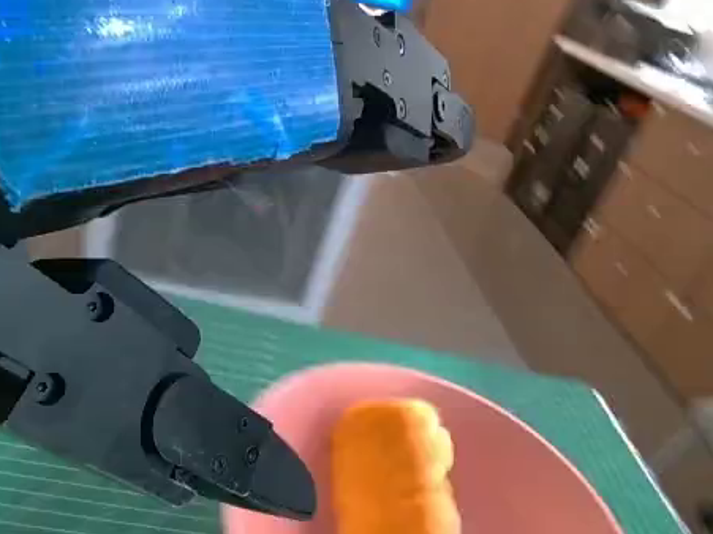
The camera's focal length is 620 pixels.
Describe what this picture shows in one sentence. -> A black gripper with blue tape on it is above a pink bowl with an orange object inside, on a green surface in a room with wooden furniture.
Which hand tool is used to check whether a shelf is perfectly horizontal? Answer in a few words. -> A spirit level
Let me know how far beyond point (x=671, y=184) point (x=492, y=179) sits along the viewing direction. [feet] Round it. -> 5 feet
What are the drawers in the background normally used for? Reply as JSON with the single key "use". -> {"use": "storing things"}
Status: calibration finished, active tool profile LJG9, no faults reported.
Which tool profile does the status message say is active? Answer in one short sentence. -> The active tool profile is LJG9.
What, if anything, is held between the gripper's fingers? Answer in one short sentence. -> The gripper isn't holding anything.
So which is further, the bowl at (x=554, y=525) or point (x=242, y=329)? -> Point (x=242, y=329)
